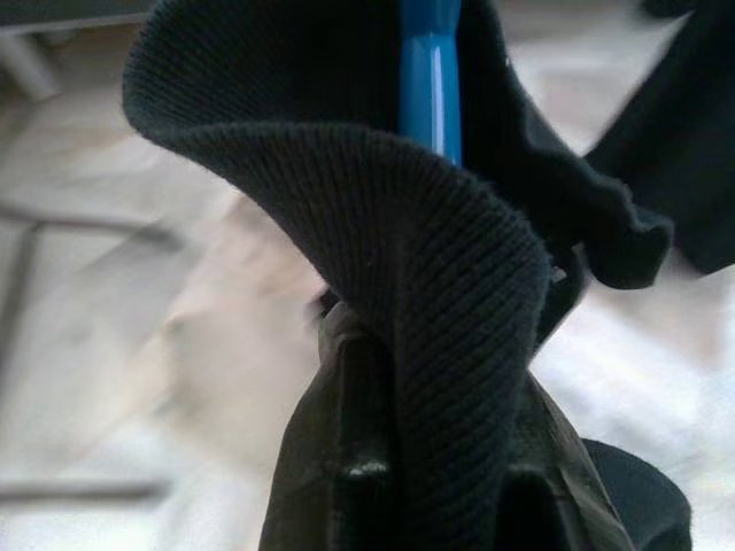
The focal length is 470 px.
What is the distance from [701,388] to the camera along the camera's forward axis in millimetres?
784

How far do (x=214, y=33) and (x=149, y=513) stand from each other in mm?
800

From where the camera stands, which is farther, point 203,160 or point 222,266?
point 222,266

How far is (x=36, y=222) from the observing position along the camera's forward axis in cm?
79.6

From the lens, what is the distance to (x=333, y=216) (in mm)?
62

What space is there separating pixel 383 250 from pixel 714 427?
36.38 inches

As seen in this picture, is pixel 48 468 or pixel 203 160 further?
pixel 48 468

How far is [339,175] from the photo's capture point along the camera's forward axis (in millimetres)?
58

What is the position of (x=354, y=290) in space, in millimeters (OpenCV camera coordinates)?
(-2, 2, 67)

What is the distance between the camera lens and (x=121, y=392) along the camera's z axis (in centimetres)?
79.6

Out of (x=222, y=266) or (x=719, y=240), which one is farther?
(x=222, y=266)

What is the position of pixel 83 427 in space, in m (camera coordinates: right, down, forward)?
(-0.478, 0.251, 0.770)

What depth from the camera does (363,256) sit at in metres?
0.064

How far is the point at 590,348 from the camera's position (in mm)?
823

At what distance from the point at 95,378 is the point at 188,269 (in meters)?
0.252

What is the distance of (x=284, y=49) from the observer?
81mm

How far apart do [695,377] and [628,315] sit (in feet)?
0.472

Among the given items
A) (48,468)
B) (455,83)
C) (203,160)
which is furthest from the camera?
(48,468)

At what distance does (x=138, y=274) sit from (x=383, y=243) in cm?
96.5

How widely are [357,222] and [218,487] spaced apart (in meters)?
0.770

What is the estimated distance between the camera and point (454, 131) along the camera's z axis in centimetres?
8.1

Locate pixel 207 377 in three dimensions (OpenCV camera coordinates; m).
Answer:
(-0.283, 0.174, 0.806)

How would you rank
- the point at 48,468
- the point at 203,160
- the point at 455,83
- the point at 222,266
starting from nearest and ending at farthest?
the point at 203,160 → the point at 455,83 → the point at 48,468 → the point at 222,266
